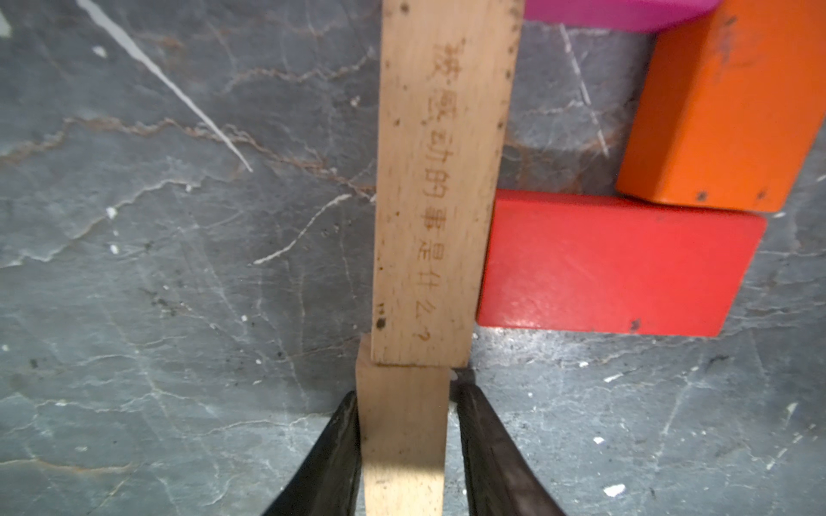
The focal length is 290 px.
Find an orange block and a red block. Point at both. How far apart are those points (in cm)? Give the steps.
Orange block: at (732, 102), depth ~ 5.4 cm
Red block: at (598, 264), depth ~ 6.4 cm
Difference in the image plane ~ 3.5 cm
Depth difference = 6.4 - 5.4 = 1.0 cm
Straight-line distance = sqrt(difference in the image plane**2 + depth difference**2) = sqrt(3.5**2 + 1.0**2) = 3.6 cm
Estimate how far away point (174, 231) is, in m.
0.076
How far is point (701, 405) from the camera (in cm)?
9.8
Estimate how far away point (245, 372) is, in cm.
9.0
